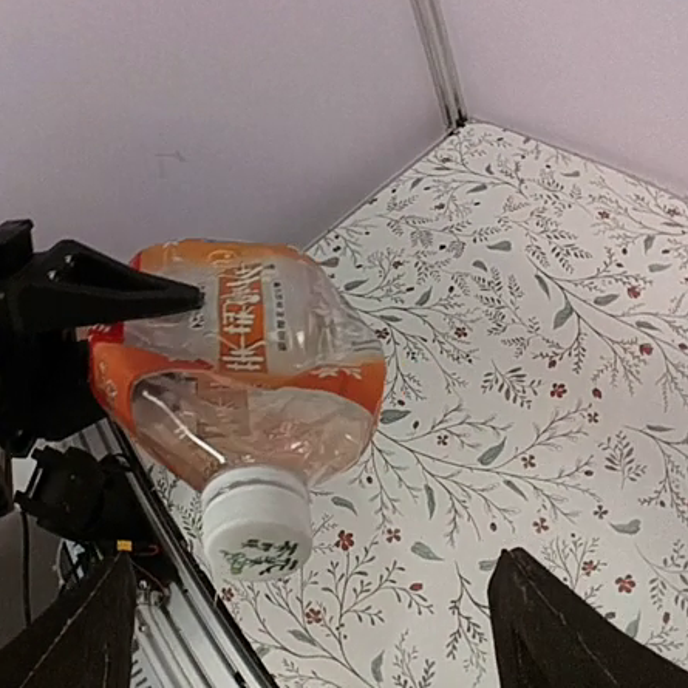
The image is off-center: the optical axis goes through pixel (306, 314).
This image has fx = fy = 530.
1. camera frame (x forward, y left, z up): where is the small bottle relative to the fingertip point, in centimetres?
(8.7, 2.1, 2.5)
